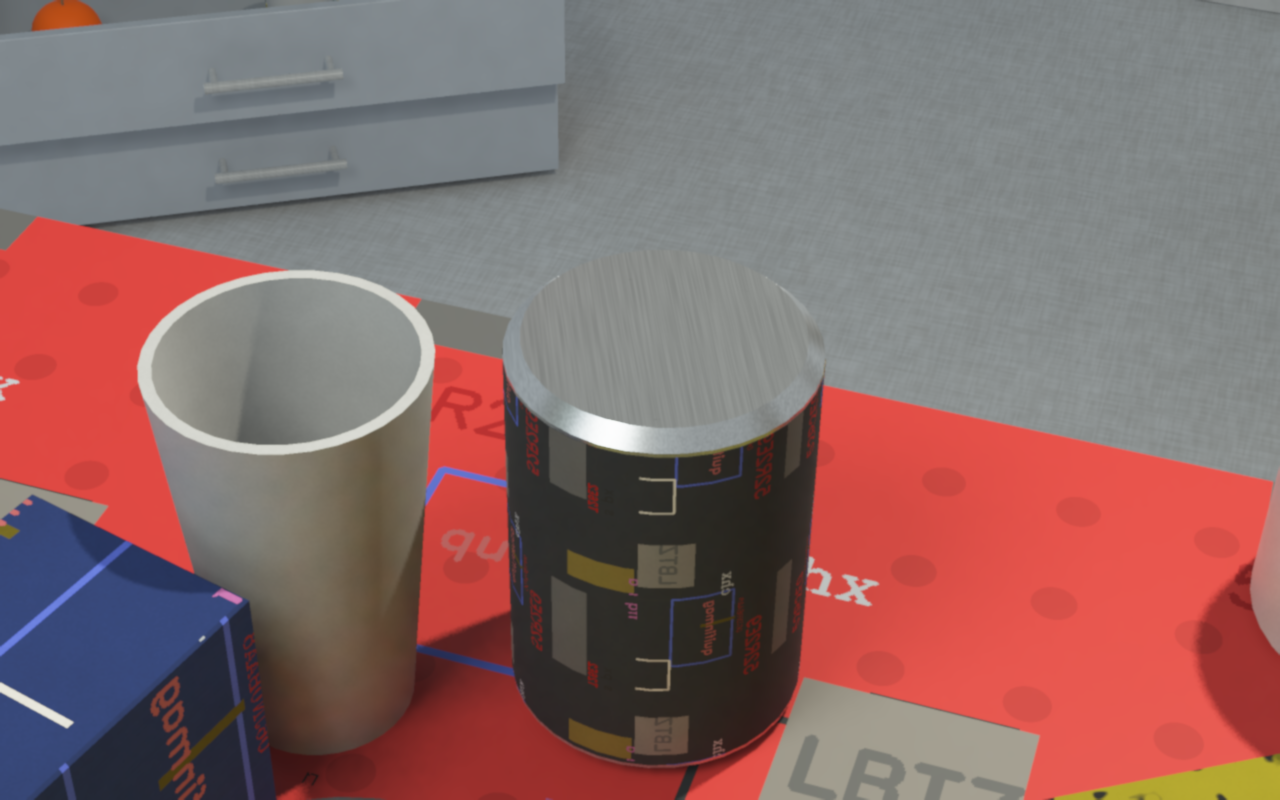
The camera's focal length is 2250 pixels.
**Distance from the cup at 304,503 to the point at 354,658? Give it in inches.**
2.3 inches

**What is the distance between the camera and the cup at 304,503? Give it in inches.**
19.5 inches

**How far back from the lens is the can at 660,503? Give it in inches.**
19.6 inches

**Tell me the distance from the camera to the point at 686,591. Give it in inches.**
20.3 inches

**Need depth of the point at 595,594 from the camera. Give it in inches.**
20.4 inches

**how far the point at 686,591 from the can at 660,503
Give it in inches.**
1.1 inches

